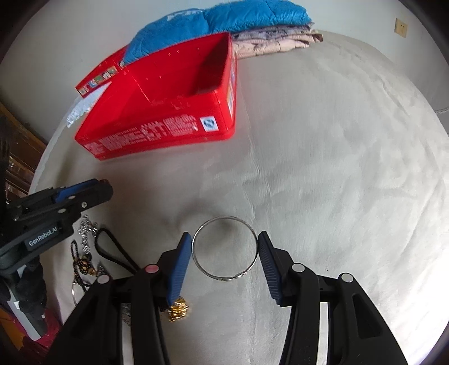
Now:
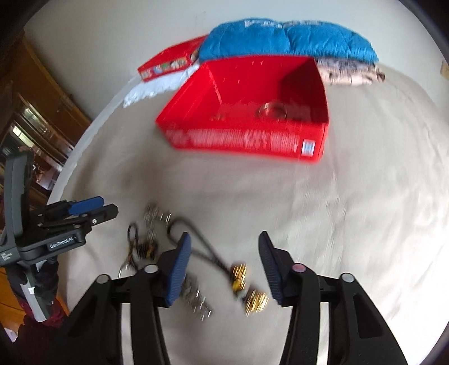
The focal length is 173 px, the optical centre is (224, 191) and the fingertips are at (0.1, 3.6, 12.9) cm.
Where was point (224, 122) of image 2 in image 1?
[122, 121]
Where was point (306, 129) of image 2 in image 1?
[195, 101]
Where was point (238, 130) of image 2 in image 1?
[134, 125]
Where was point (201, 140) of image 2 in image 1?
[113, 145]
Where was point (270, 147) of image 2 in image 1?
[170, 133]
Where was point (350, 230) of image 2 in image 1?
[279, 209]
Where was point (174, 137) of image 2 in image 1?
[93, 150]
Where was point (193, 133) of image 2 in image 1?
[103, 141]
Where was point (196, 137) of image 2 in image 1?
[108, 144]
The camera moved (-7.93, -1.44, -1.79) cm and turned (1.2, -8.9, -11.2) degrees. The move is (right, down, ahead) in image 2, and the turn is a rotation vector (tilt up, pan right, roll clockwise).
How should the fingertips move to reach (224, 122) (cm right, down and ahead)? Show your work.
In image 1: (122, 121)
Lens distortion: too large to triangulate
Estimated depth ≈ 20.0 cm
Right of the camera ≈ -0.1 cm
Down from the camera ≈ -8.5 cm
Offset = (right, down, depth) − fingertips = (-0.1, -8.5, 20.0) − (0.1, 3.6, 12.9) = (-0.2, -12.1, 7.1) cm
Would the fingertips close on that exact spot? no
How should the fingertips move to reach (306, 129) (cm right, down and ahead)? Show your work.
In image 1: (195, 101)
Lens distortion: too large to triangulate
Estimated depth ≈ 16.7 cm
Right of the camera ≈ 9.1 cm
Down from the camera ≈ -6.8 cm
Offset = (right, down, depth) − fingertips = (9.1, -6.8, 16.7) − (0.1, 3.6, 12.9) = (9.0, -10.4, 3.8) cm
Would the fingertips close on that exact spot? no
